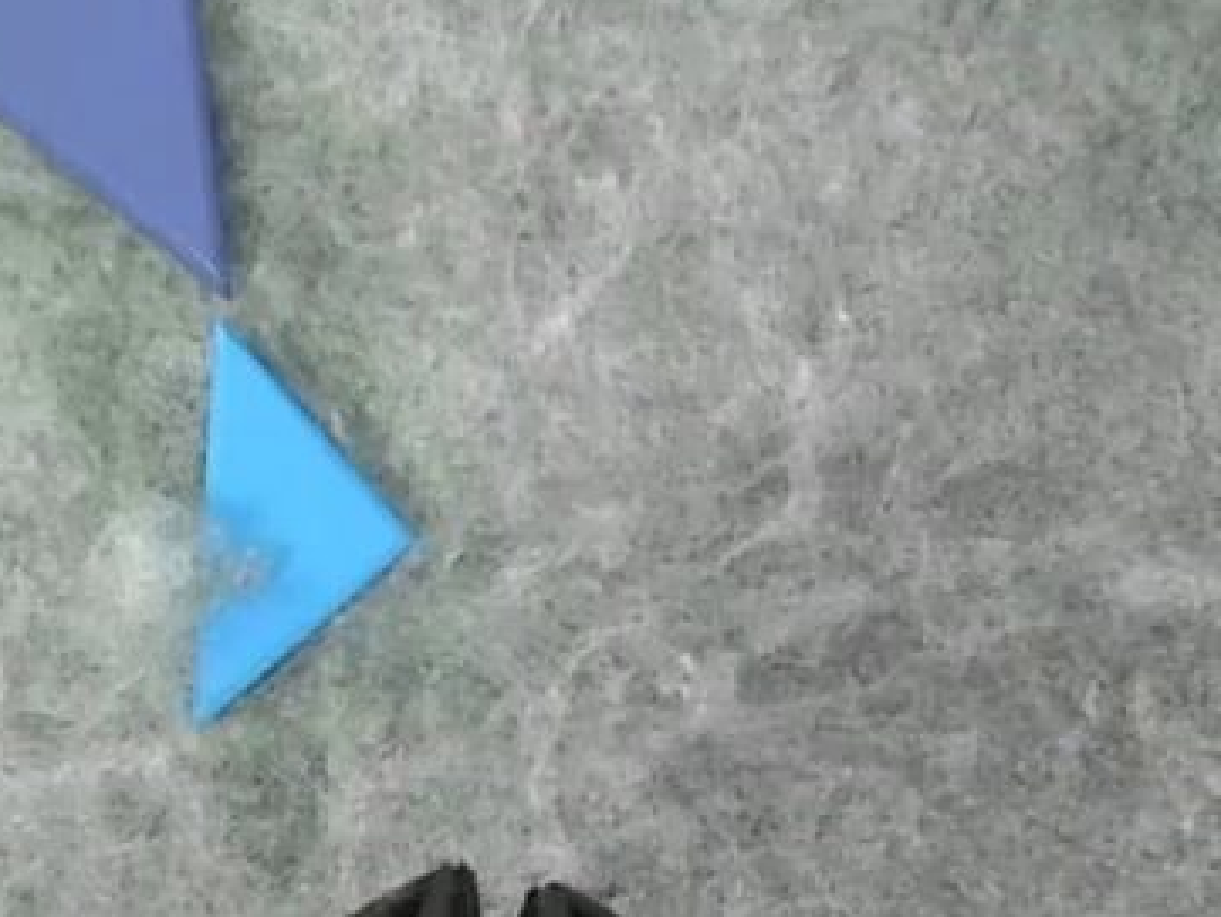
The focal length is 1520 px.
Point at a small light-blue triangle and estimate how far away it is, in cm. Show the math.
Pixel: (282, 532)
Edges: (207, 524), (410, 535)
Size in the image = √((410 − 207)² + (535 − 524)²) = 203 px
Physical size ≈ 2.4 cm
Distance from the camera = focal length × physical size ÷ size in the image = 1520 × 2.4 ÷ 203 = 18.0 cm
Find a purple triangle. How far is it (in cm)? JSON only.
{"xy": [28, 25], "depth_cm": 17.5}
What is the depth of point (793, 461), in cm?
19.3
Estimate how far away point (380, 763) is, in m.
0.190
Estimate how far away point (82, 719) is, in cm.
18.6
